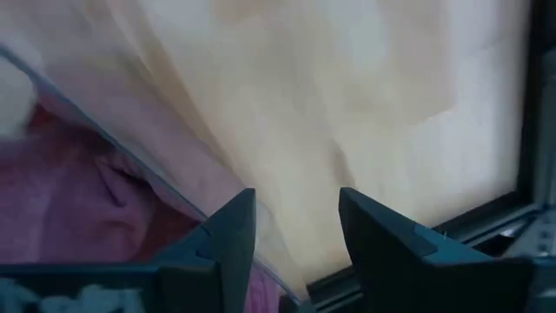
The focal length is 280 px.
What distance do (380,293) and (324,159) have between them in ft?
0.41

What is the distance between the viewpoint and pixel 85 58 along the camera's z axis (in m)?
0.14

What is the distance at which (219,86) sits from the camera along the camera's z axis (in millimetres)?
162

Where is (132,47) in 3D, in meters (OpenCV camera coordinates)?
(-0.075, -0.057, 0.145)

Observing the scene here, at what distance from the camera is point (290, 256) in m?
0.23

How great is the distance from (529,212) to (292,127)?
23.5 centimetres

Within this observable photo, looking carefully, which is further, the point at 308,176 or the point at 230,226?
the point at 308,176

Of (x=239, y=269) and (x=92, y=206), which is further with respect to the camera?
(x=92, y=206)

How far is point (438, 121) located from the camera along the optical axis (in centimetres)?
20.2

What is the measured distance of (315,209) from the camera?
217mm

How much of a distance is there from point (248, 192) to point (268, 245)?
0.14 meters

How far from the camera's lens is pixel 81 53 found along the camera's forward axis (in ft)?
0.47

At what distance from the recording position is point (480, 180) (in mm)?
237

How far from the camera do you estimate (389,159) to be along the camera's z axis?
209 mm

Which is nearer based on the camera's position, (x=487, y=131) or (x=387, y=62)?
(x=387, y=62)

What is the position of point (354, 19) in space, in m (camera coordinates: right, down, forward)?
(0.044, -0.078, 0.160)

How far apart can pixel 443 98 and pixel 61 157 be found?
24.0 centimetres

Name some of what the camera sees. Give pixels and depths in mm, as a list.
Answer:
- maroon hat (79, 200): 160 mm
